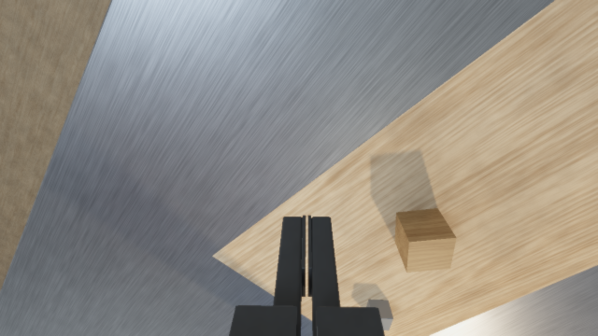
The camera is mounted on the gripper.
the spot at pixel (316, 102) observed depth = 0.284 m
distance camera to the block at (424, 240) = 0.312 m
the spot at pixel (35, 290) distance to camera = 0.433 m
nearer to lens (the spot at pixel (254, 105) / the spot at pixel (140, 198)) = the spot at pixel (254, 105)
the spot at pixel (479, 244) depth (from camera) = 0.383 m
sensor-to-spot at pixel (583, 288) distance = 0.431 m
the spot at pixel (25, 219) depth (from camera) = 1.536 m
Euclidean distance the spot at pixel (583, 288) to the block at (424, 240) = 0.324 m
